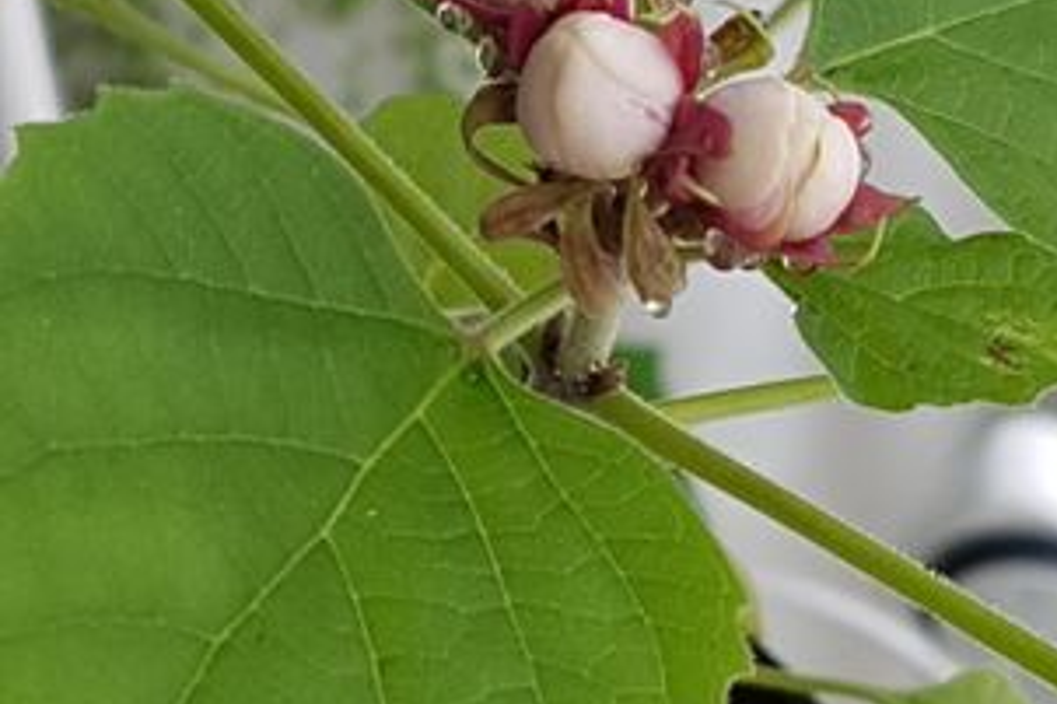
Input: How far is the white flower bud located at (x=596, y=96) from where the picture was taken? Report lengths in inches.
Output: approx. 14.7 inches
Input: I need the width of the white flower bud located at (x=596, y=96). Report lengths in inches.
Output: approx. 0.5 inches
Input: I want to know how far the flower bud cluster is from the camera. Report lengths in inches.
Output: approx. 14.8 inches
